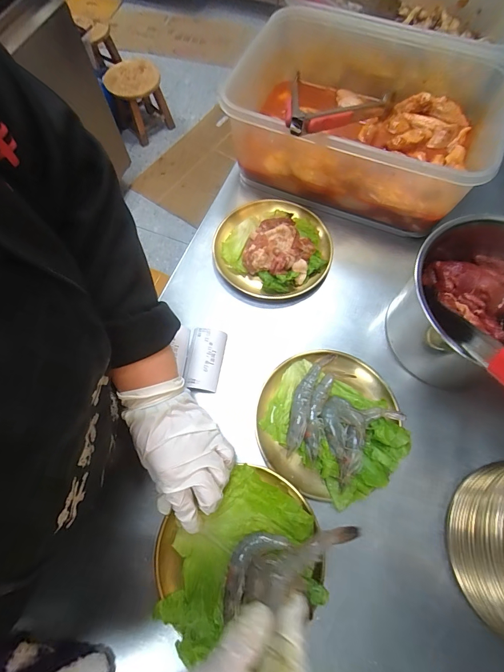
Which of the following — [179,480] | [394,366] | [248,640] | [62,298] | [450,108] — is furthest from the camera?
[450,108]

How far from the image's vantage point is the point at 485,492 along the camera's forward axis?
34.4 centimetres

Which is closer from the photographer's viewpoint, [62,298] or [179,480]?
[62,298]

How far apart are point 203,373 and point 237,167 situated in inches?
13.10

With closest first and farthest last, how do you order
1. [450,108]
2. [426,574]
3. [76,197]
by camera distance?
[76,197], [426,574], [450,108]

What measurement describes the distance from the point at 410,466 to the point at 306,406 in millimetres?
136

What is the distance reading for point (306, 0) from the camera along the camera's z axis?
0.484m

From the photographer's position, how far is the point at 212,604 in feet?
1.085

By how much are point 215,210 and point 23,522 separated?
46.0cm

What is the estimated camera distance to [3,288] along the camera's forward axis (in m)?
0.167

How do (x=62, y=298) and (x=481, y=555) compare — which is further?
(x=481, y=555)

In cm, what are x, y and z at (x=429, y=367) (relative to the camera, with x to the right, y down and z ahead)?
(21.9, 3.8, 41.4)

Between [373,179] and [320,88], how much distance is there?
0.241m

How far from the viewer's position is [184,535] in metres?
0.346

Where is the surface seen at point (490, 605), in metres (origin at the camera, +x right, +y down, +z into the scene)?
(0.223, 0.251, 0.312)

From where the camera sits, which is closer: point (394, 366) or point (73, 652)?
point (73, 652)

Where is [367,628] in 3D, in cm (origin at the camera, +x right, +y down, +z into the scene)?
(11.4, 28.9, 33.0)

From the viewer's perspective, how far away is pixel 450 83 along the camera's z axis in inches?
19.28

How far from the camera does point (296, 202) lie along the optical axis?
0.514 m

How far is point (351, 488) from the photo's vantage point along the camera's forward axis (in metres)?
0.357

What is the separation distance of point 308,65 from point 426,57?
0.564 feet

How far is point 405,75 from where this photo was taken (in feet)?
1.679

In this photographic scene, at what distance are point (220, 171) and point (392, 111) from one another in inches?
47.90
